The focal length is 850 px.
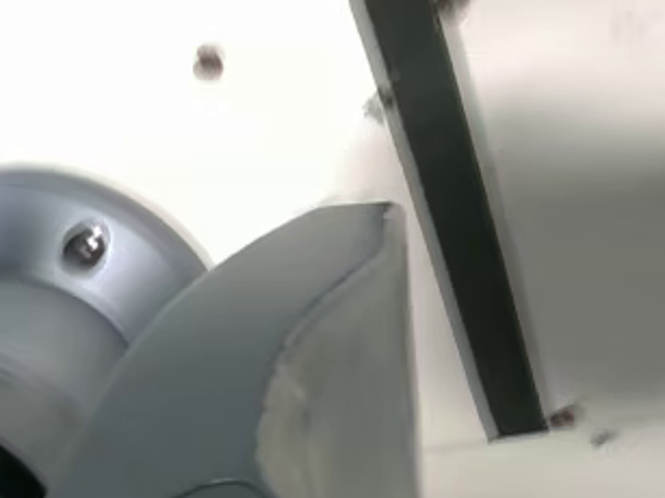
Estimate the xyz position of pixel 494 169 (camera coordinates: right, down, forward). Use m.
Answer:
(0.043, -0.021, 0.223)

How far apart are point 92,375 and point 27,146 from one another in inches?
2.65

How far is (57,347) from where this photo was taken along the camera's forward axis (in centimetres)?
22.1

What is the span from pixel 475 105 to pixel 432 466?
0.127 meters

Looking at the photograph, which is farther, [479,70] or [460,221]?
[460,221]

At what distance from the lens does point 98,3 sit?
21.7 cm

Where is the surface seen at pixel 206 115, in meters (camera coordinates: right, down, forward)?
(-0.033, -0.035, 0.228)

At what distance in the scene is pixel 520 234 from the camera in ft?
0.760

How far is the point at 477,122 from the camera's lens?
0.217 m

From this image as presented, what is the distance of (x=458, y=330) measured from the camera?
25.1 centimetres

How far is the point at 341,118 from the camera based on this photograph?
0.730ft

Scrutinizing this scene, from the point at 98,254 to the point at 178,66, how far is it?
0.056 meters

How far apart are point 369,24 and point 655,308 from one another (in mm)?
114

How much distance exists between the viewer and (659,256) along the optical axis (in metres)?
0.229

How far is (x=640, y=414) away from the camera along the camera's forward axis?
0.841 ft

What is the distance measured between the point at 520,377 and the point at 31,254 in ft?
0.478

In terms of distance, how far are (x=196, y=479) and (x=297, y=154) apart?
0.161 meters

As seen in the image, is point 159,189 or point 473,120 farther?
point 159,189

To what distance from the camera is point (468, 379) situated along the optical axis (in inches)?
10.19

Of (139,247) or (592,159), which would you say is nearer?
(592,159)

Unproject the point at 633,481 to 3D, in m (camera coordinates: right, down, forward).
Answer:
(0.100, 0.077, 0.270)
